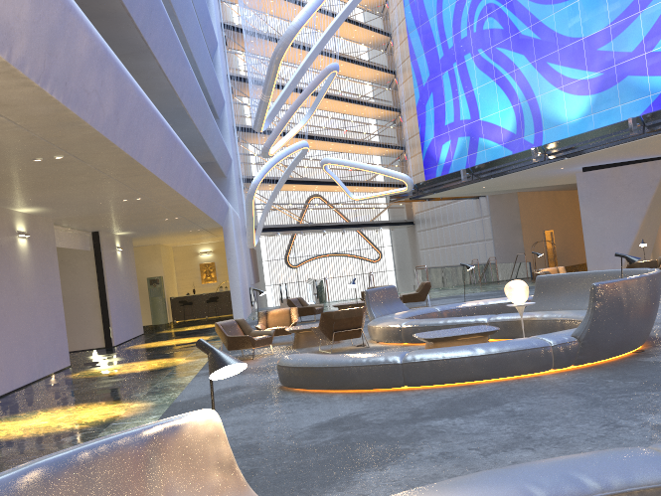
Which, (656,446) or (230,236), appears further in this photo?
(230,236)

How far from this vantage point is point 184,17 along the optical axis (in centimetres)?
2403

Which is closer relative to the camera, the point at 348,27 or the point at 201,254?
the point at 201,254

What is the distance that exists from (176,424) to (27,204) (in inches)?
551

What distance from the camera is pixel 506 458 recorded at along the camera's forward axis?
21.3 ft

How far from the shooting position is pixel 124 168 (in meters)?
13.5

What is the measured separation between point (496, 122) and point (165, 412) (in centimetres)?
2672

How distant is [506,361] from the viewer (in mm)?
10220

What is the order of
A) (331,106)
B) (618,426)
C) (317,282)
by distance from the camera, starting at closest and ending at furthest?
1. (618,426)
2. (317,282)
3. (331,106)

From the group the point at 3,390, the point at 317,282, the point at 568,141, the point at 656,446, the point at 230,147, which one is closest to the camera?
the point at 656,446

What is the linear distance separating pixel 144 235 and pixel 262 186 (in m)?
16.8

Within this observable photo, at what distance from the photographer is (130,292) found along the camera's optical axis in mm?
29405

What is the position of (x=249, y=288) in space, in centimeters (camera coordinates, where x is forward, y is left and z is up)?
(3886, 357, -181)

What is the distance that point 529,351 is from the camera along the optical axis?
10.3m

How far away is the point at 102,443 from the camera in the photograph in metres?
3.39

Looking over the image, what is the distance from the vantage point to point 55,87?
8.17 meters

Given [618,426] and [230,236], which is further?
[230,236]

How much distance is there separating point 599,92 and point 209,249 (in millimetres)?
20504

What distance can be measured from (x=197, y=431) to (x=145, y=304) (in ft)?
115

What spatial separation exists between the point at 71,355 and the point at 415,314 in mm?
10751

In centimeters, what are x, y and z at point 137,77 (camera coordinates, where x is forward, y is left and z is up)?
(2142, 471, 417)

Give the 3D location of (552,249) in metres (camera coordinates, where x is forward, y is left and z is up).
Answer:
(48.68, -12.09, -0.12)

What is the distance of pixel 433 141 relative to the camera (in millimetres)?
40226
